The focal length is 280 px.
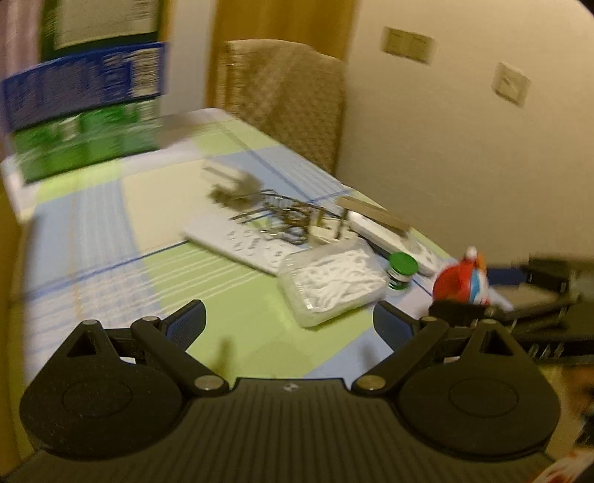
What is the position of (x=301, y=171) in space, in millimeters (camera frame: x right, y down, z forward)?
(16, -102, 435)

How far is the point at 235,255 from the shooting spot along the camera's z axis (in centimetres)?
25.1

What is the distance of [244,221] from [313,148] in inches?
24.42

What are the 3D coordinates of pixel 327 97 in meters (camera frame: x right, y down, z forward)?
(0.113, -0.429, 0.785)

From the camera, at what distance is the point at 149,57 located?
1.033ft

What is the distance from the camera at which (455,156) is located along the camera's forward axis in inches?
26.61

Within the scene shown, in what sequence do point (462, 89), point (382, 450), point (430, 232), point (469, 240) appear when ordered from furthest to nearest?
point (430, 232) > point (469, 240) > point (462, 89) > point (382, 450)

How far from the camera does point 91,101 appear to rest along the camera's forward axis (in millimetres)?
298

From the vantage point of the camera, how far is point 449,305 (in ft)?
0.53

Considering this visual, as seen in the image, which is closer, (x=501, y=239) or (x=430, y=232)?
(x=501, y=239)

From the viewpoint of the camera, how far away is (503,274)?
0.602ft

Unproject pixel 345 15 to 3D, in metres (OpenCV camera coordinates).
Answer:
(0.181, -0.735, 0.697)

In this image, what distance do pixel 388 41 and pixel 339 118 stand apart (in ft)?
1.13

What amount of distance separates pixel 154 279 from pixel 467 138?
0.80 meters

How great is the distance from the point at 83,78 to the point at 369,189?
90.1cm

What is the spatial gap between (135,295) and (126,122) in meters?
0.30

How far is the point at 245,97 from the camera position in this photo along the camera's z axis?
62.6cm

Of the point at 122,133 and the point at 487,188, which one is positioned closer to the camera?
the point at 122,133

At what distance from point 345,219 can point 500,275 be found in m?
0.17

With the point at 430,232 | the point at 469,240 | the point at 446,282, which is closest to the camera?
the point at 446,282

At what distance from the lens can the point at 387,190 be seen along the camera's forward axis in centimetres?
90.0

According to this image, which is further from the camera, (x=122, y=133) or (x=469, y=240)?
(x=469, y=240)

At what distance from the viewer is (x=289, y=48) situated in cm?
62.7
